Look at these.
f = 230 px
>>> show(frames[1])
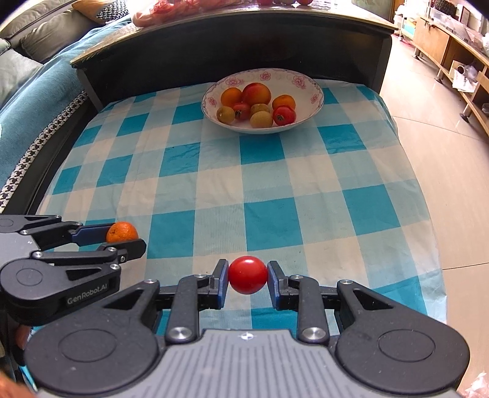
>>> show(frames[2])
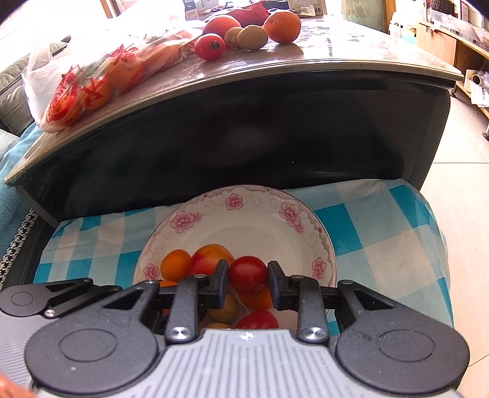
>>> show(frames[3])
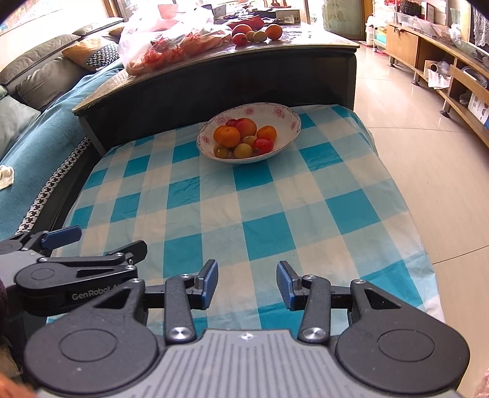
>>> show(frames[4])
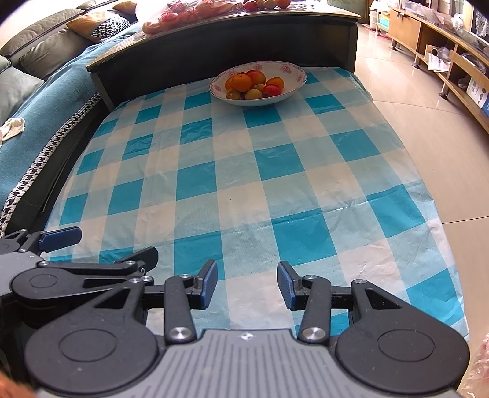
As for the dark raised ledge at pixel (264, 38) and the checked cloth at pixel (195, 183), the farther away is the dark raised ledge.
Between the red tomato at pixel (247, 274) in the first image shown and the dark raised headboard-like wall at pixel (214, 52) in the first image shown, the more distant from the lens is the dark raised headboard-like wall.
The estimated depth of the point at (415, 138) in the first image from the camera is 63 cm.
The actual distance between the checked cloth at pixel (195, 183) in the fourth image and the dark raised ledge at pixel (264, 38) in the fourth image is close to 36 cm.
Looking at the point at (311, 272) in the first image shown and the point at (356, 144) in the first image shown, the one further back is the point at (356, 144) in the first image shown.
